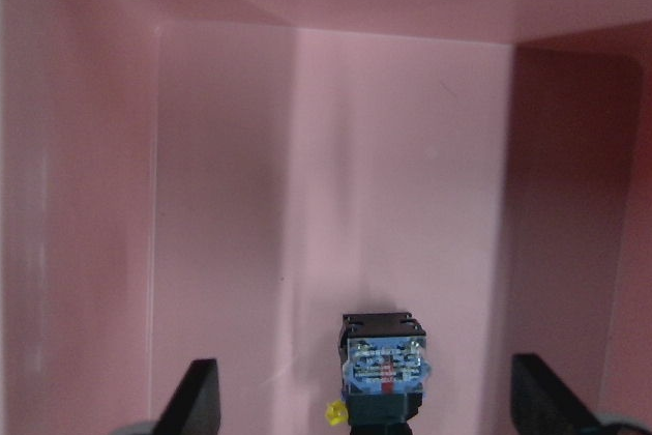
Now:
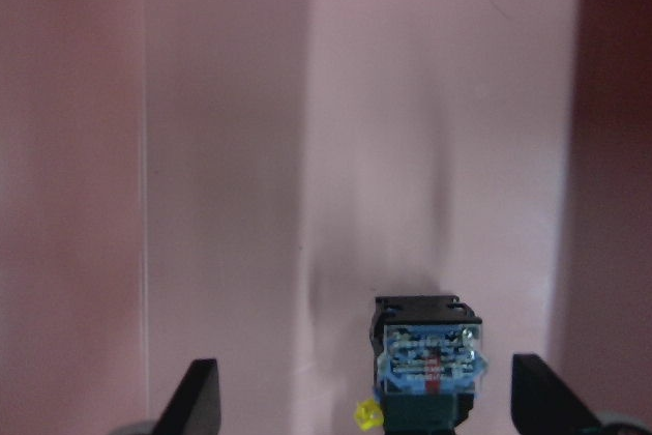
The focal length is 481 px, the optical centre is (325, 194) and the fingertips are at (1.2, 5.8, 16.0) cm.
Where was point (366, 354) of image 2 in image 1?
[335, 363]
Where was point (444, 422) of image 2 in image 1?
[398, 416]
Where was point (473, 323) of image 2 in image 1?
[420, 335]
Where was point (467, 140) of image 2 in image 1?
[420, 190]
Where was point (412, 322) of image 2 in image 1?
[371, 335]
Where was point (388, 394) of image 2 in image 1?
[351, 394]
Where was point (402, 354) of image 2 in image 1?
[362, 362]
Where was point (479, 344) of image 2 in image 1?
[424, 352]
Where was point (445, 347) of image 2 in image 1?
[397, 355]
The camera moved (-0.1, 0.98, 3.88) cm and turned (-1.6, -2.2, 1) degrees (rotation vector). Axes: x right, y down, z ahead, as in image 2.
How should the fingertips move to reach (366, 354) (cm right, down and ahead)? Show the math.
In image 1: (335, 363)
Lens distortion: small, but the point shifts too little to triangulate reliably
Depth by eye ≈ 18.4 cm
Right of the camera = (x − centre x) × depth / focal length = (366 − 325) × 18.4 / 481 = 1.6 cm
Down from the camera = (y − centre y) × depth / focal length = (354 − 194) × 18.4 / 481 = 6.1 cm
Offset = (right, down, depth) − fingertips = (1.6, 6.1, 18.4) − (1.2, 5.8, 16.0) = (0.4, 0.3, 2.4) cm
Between the fingers? no
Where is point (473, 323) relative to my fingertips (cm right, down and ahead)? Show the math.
In image 1: (420, 335)
Lens distortion: small
Corrected for the turn = (420, 335) rotated by (1.6, 2.2, -1) degrees = (441, 320)
Disparity in x = 441 − 473 = -32 px
Pixels from centre = 441 − 325 = 116 px
Depth = (focal length × move right − pixels from centre × move ahead) / disparity = (481 × (-0.1) − 116 × 3.88) / (-32) = (-48.1 − 450.08) / (-32) = -498.18 / (-32) = 15.6 cm
Right of the camera = (x − centre x) × depth / focal length = (473 − 325) × 15.6 / 481 = 4.8 cm
Down from the camera = (y − centre y) × depth / focal length = (323 − 194) × 15.6 / 481 = 4.2 cm
Offset = (right, down, depth) − fingertips = (4.8, 4.2, 15.6) − (1.2, 5.8, 16.0) = (3.6, -1.6, -0.4) cm
Between the fingers? maybe
